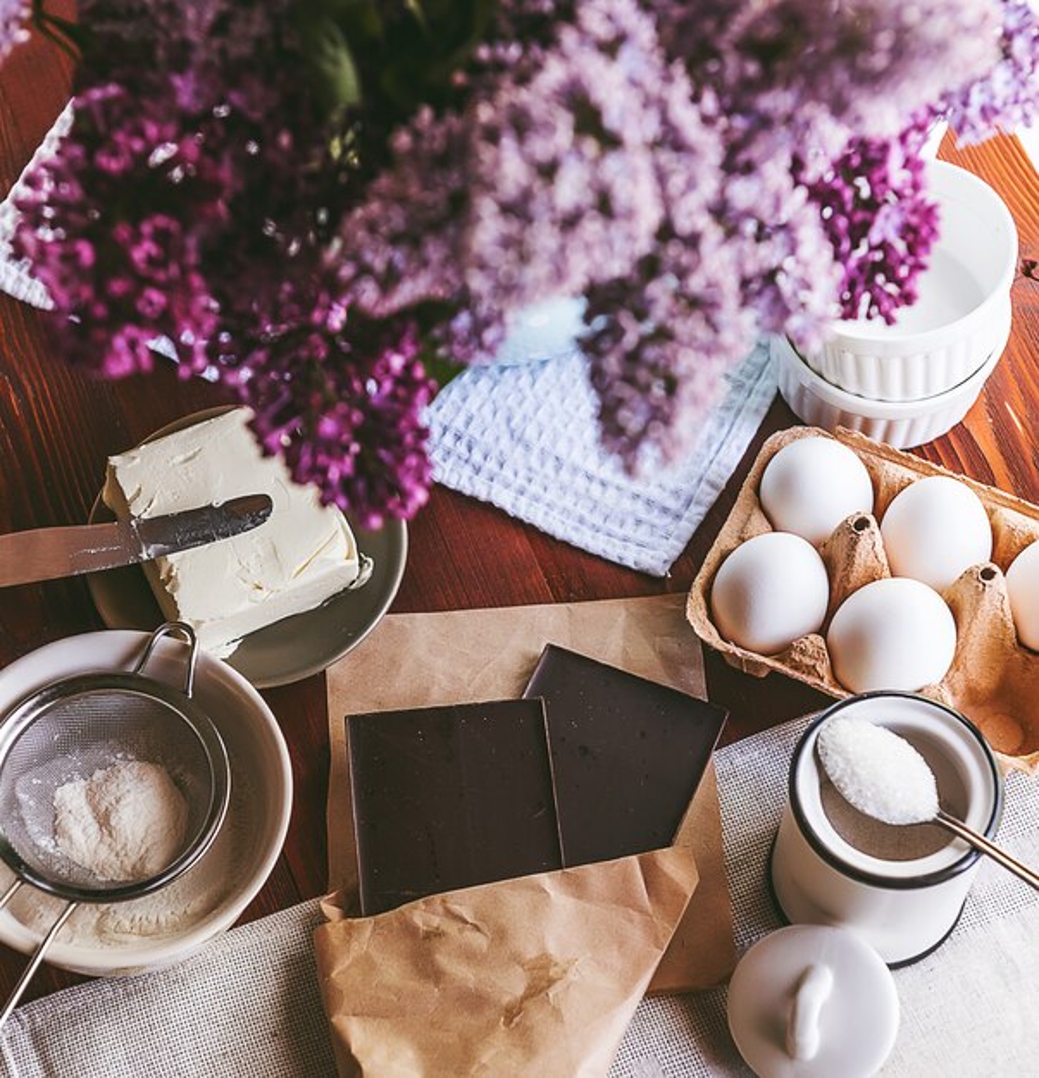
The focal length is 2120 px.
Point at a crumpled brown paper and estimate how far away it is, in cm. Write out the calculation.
Location: (503, 674)
Opposite edges: (379, 625), (721, 846)
Apparent size = sqrt((721 - 379)^2 + (846 - 625)^2) = 407 px
Real size ≈ 16.6 cm
Distance = focal length * real size / apparent size = 2120 * 16.6 / 407 = 86.5 cm
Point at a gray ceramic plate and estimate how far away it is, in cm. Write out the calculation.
Location: (286, 636)
Opposite edges: (90, 588), (383, 612)
Apparent size = sqrt((383 - 90)^2 + (612 - 588)^2) = 294 px
Real size ≈ 11.8 cm
Distance = focal length * real size / apparent size = 2120 * 11.8 / 294 = 85.1 cm
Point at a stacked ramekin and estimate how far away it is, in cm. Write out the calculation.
Location: (924, 333)
Opposite edges: (831, 429), (1010, 216)
Apparent size = sqrt((1010 - 831)^2 + (429 - 216)^2) = 278 px
Real size ≈ 11.4 cm
Distance = focal length * real size / apparent size = 2120 * 11.4 / 278 = 86.9 cm
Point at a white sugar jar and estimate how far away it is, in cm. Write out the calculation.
Location: (881, 854)
Opposite edges: (839, 923), (950, 710)
Apparent size = sqrt((950 - 839)^2 + (923 - 710)^2) = 240 px
Real size ≈ 8.6 cm
Distance = focal length * real size / apparent size = 2120 * 8.6 / 240 = 76.0 cm
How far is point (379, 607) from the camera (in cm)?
85.5
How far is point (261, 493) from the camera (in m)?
0.838
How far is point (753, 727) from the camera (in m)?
0.861
